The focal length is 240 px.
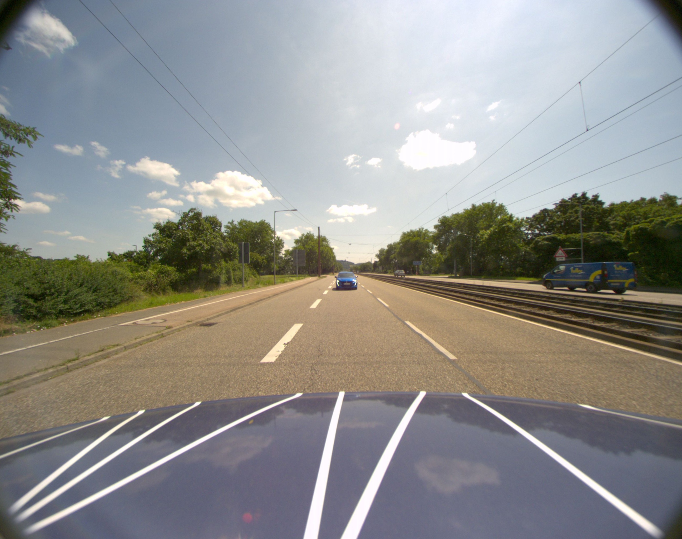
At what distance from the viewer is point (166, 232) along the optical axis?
15225mm

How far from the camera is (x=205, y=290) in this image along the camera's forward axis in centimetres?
1599

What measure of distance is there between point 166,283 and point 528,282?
37.7 m

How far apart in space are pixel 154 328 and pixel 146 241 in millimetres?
9700

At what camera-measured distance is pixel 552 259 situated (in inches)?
1176

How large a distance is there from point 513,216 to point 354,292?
3833cm

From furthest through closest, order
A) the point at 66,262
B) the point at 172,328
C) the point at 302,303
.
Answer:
1. the point at 66,262
2. the point at 302,303
3. the point at 172,328

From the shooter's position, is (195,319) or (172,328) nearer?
(172,328)

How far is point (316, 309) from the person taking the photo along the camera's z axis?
34.2 feet

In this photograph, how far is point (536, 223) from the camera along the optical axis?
129 feet

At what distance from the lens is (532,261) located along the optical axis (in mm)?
36020

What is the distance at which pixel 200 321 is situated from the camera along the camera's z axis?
8.07 m

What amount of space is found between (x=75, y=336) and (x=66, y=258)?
87232mm

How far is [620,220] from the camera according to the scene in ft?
102

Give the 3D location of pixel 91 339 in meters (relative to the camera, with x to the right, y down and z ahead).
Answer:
(-5.99, 1.61, 5.72)

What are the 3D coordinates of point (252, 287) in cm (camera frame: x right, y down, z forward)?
(-777, 129, 2082)

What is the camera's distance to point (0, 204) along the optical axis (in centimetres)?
632

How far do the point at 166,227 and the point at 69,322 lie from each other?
9991mm

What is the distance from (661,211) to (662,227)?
20.5 meters

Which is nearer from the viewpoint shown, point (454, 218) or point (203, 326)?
point (203, 326)

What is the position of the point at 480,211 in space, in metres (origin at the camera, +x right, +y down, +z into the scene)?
(29.56, -13.00, 51.22)

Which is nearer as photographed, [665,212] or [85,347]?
[85,347]

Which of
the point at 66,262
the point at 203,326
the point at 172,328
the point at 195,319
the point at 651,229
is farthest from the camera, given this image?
the point at 66,262
